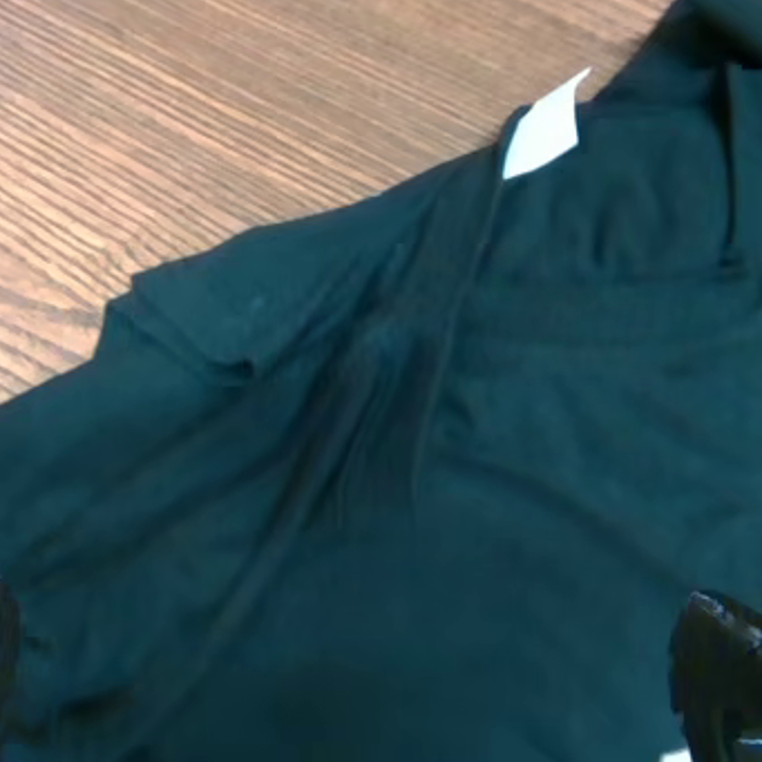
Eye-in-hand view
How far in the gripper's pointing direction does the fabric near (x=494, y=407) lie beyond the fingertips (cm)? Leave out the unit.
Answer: 10.8
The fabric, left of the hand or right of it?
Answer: right
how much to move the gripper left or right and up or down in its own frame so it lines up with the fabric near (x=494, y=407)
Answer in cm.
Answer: 4.1 to the right, then 3.0 down
